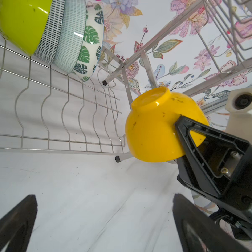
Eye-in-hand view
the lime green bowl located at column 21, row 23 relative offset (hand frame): 10 centimeters to the left, 11 centimeters up and 14 centimeters forward.
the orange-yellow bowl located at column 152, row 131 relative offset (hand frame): 6 centimeters to the right, 1 centimeter up and 8 centimeters forward.
